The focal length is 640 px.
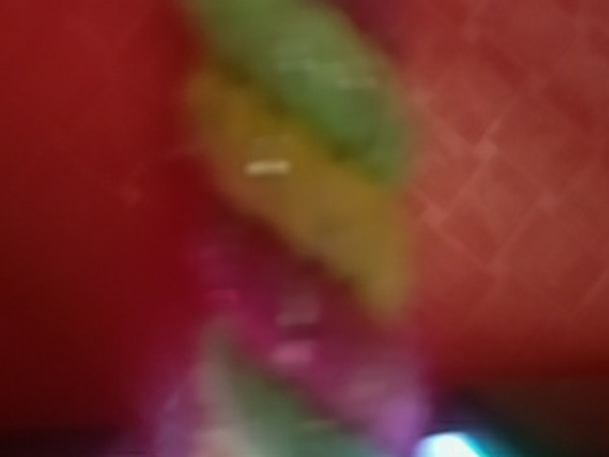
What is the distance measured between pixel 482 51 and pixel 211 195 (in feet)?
0.096

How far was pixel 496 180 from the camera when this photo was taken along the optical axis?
61 mm

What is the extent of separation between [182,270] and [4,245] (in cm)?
1.7

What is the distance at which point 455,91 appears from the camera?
6.0 centimetres

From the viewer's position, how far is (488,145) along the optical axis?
0.061 meters

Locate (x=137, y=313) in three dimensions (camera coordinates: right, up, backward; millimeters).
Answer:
(-15, -8, -59)

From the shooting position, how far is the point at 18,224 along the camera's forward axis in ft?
0.188

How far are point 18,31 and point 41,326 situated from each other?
27 mm

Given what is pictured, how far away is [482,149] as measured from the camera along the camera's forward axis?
2.40 inches

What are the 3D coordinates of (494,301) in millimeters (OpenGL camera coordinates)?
(19, -7, -63)

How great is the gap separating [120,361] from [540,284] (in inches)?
1.62

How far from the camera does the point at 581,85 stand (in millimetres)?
62

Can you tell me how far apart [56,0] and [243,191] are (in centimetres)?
2.4

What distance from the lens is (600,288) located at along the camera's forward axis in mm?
64

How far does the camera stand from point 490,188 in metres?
0.061

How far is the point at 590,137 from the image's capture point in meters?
0.062

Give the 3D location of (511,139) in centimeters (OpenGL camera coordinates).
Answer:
(2.0, 0.9, -6.1)
